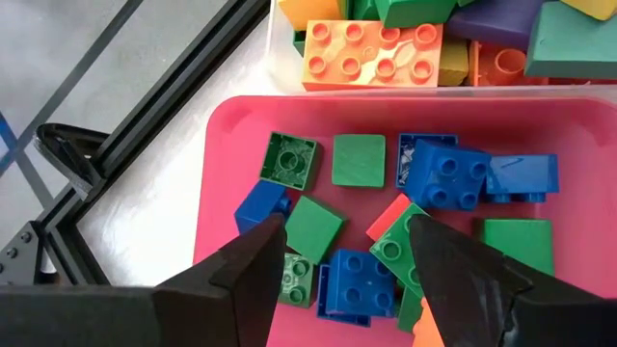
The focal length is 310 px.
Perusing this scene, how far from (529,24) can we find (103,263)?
32.9 centimetres

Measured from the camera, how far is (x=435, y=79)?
14.0 cm

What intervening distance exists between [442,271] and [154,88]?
24.5cm

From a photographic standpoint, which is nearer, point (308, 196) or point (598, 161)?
point (598, 161)

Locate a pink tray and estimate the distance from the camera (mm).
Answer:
(227, 145), 179 mm

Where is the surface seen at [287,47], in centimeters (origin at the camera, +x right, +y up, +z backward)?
(-1.2, 6.9, -16.5)

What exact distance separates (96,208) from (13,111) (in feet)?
6.44

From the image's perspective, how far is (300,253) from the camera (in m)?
0.18

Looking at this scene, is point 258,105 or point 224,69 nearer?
point 258,105

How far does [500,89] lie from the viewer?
0.420ft

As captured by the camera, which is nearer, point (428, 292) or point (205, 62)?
point (428, 292)

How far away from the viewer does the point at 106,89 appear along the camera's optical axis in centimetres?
144.1

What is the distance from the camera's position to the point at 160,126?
9.93 inches

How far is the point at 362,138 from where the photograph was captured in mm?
177

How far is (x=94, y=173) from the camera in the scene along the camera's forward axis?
24.7 centimetres

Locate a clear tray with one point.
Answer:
(288,58)

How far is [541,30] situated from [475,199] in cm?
7.7

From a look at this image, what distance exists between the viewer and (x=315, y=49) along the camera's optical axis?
0.15 m

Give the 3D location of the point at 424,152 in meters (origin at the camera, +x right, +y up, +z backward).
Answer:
(0.057, 0.012, -0.157)
